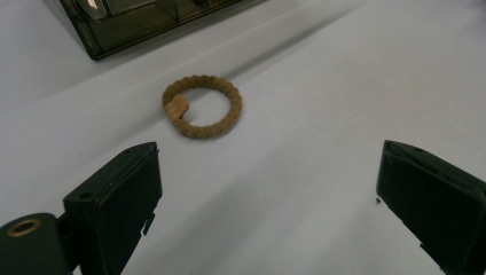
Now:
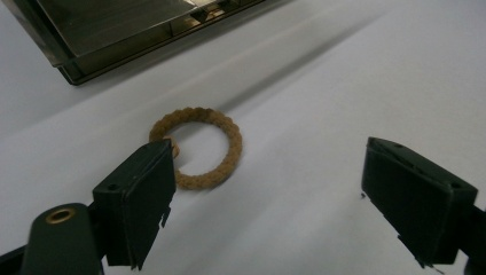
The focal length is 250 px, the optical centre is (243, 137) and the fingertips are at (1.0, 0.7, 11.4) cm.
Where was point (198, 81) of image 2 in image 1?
[203, 56]
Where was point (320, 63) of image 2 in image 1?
[308, 43]
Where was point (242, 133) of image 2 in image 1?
[242, 95]
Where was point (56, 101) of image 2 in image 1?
[79, 73]
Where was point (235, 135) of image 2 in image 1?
[235, 96]
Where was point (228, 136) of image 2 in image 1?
[230, 98]
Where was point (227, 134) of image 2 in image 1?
[229, 97]
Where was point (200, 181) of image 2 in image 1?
[207, 130]
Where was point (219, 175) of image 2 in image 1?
[223, 125]
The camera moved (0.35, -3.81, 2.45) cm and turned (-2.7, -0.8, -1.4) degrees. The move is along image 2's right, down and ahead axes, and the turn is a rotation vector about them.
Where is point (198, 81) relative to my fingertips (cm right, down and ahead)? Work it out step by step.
Match in image 1: (203, 56)
Lens distortion: small
Without the rotation = (203, 56) rotated by (2.7, 0.8, 1.4) degrees = (208, 42)
Shift in y = 42 − 81 = -39 px
Pixels from centre = 42 − 137 = -95 px
Depth = (focal length × move down − pixels from centre × move ahead) ÷ shift = (250 × (-3.81) − (-95) × 2.45) ÷ (-39) = (-952.5 − (-232.75)) ÷ (-39) = -719.75 ÷ (-39) = 18.5 cm
Right of the camera = (x − centre x) × depth ÷ focal length = (198 − 243) × 18.5 ÷ 250 = -3.3 cm
Down from the camera = (y − centre y) × depth ÷ focal length = (81 − 137) × 18.5 ÷ 250 = -4.1 cm
From the fingertips = (right, down, depth) − fingertips = (-3.3, -4.1, 18.5) − (1.0, 0.7, 11.4) = (-4.3, -4.8, 7.1) cm
Would closing now pinch that exact spot? no
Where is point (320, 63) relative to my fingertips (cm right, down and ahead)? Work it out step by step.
Match in image 1: (308, 43)
Lens distortion: small
Without the rotation = (308, 43) rotated by (2.7, 0.8, 1.4) degrees = (316, 31)
Shift in y = 31 − 63 = -32 px
Pixels from centre = 31 − 137 = -106 px
Depth = (focal length × move down − pixels from centre × move ahead) ÷ shift = (250 × (-3.81) − (-106) × 2.45) ÷ (-32) = (-952.5 − (-259.7)) ÷ (-32) = -692.8 ÷ (-32) = 21.6 cm
Right of the camera = (x − centre x) × depth ÷ focal length = (320 − 243) × 21.6 ÷ 250 = 6.7 cm
Down from the camera = (y − centre y) × depth ÷ focal length = (63 − 137) × 21.6 ÷ 250 = -6.4 cm
From the fingertips = (right, down, depth) − fingertips = (6.7, -6.4, 21.6) − (1.0, 0.7, 11.4) = (5.7, -7.1, 10.2) cm
Would closing now pinch that exact spot? no
